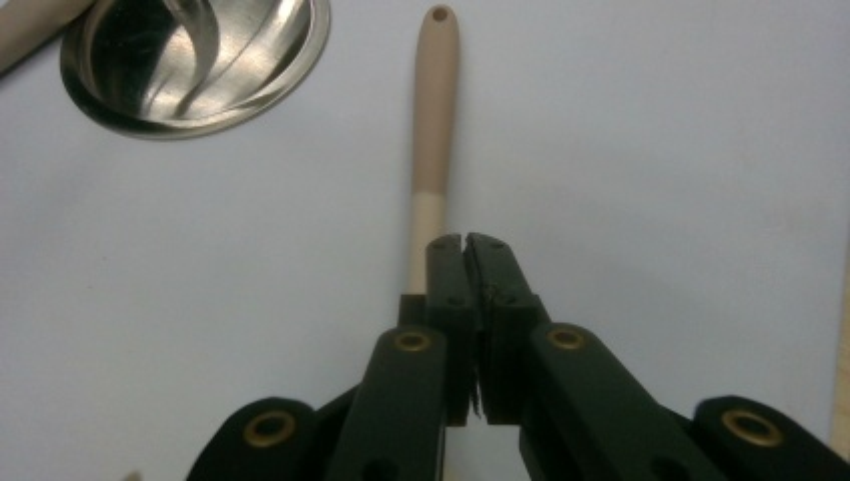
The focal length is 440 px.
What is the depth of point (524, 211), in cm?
19.7
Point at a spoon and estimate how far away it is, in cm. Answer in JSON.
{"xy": [179, 65], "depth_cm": 23.1}
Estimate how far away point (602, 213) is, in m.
0.196
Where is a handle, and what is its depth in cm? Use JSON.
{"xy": [438, 51], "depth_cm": 22.2}
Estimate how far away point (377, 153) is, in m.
0.211
